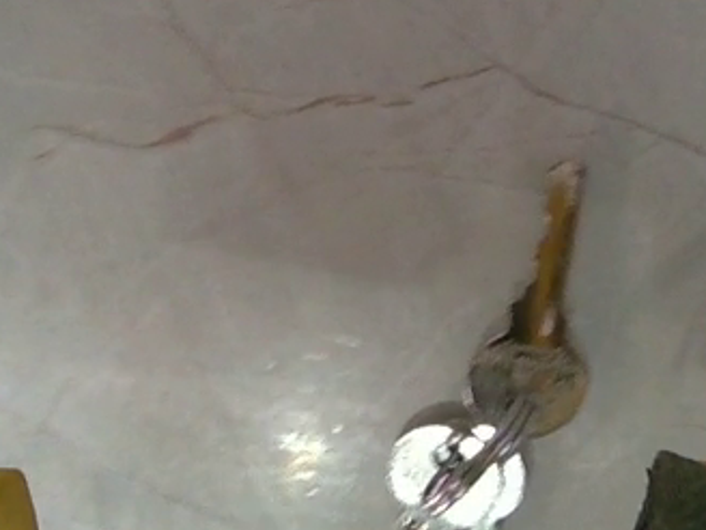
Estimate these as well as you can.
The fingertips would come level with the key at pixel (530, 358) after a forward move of 2.7cm.
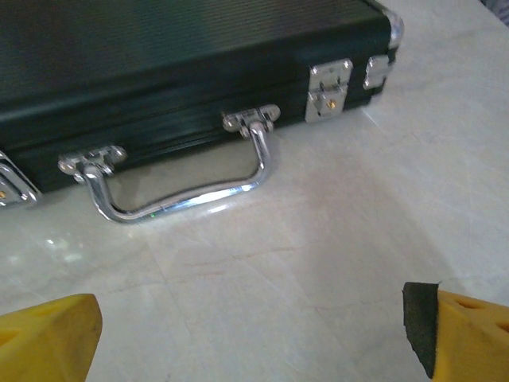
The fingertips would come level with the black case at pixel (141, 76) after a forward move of 10.3cm.
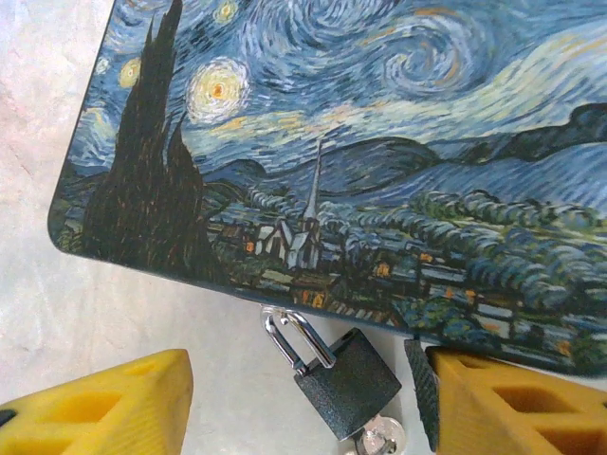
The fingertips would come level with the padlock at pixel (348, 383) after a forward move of 2.8cm.
